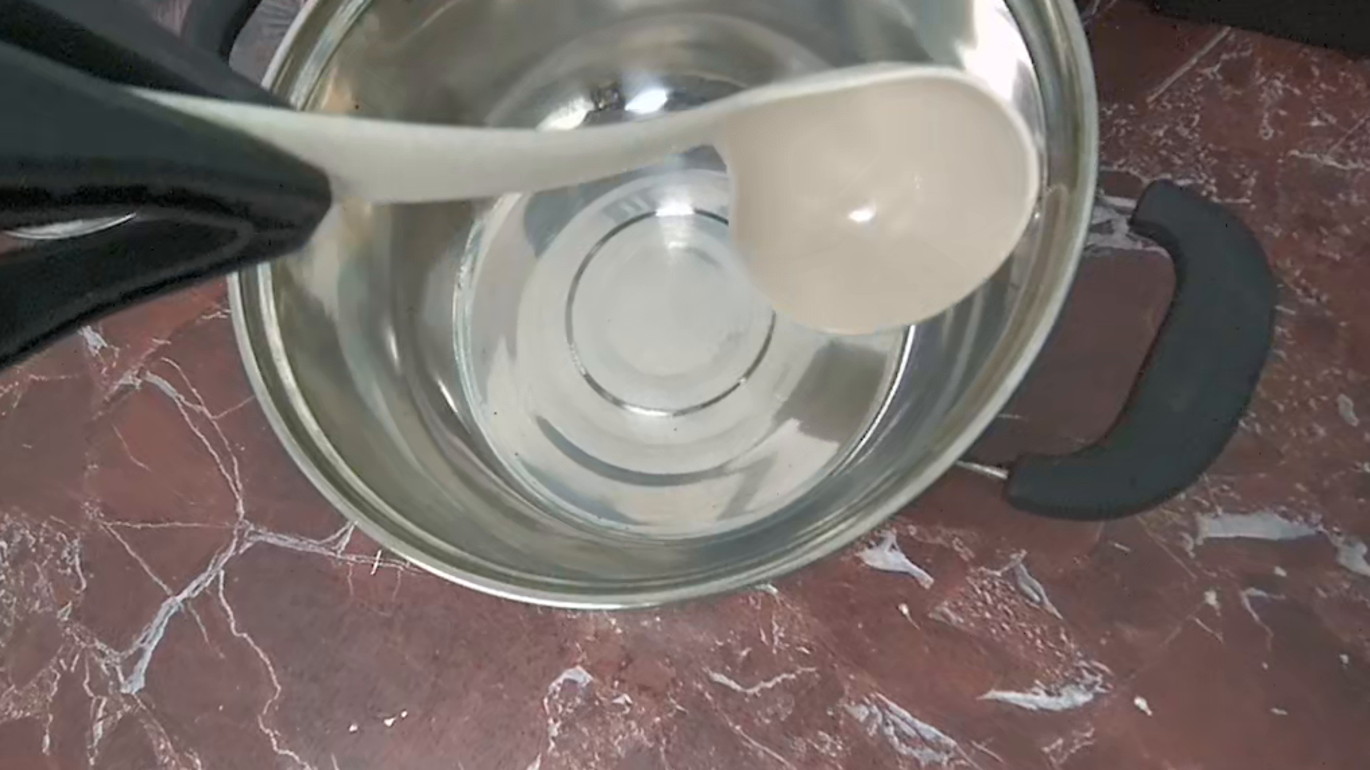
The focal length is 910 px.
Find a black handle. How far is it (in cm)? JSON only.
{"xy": [1165, 438], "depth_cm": 20.4}
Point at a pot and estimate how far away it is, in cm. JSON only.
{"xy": [538, 387], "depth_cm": 38.2}
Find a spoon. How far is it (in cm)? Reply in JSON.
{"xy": [878, 162], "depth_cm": 26.4}
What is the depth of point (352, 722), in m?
0.362
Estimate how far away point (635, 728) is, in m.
0.333
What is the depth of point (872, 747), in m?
0.310
